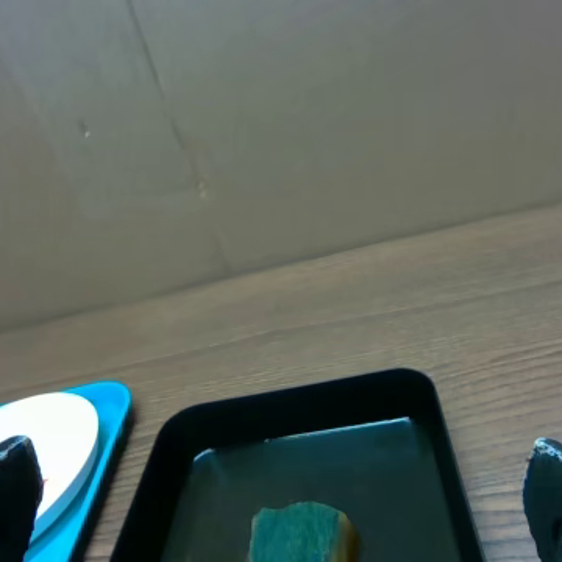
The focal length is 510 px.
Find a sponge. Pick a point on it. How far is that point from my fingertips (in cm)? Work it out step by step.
Where the fingertips would meet: pixel (278, 465), depth ≈ 9.5 cm
Sponge: pixel (300, 536), depth ≈ 25.5 cm
Ahead = object depth − fingertip depth = 25.5 − 9.5 = 16.0 cm
Right of the fingertips ≈ 1.1 cm
Down from the fingertips ≈ 9.5 cm
Straight-line distance = √(ahead² + right² + down²) = √(16.0² + 1.1² + 9.5²) = 18.6 cm
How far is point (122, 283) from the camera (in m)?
0.672
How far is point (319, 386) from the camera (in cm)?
34.0
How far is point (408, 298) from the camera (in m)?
0.489
